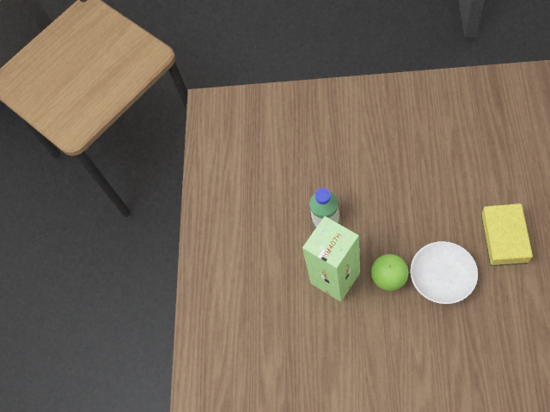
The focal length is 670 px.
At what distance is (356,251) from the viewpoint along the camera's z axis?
1.235m

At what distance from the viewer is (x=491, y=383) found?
1.245 m

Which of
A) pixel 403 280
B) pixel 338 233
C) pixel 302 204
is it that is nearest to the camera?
pixel 338 233

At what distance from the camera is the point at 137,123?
2451mm

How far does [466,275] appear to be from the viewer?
1328 millimetres

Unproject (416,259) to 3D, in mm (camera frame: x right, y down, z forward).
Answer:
(281, 107, 1340)

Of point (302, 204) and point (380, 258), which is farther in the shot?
point (302, 204)

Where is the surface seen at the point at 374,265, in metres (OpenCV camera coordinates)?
(0.194, 0.117, 1.317)

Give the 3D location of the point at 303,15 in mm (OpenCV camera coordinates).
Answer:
(110, -725, 2566)

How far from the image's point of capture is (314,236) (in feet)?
3.924

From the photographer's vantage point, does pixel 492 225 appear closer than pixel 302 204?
Yes

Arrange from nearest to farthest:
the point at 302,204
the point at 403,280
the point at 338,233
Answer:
the point at 338,233, the point at 403,280, the point at 302,204

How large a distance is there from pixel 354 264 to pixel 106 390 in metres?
1.111

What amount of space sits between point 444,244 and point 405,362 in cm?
24.8

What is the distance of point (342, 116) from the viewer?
152.9cm

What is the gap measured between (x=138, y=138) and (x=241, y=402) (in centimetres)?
136.2

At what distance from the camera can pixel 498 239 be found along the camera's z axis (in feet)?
4.329

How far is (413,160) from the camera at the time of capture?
145.9 centimetres

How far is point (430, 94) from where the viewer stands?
1524 mm

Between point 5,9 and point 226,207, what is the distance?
1.156m

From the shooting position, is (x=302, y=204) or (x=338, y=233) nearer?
(x=338, y=233)

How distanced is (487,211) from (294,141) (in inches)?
17.58

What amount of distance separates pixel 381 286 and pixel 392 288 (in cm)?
2.2
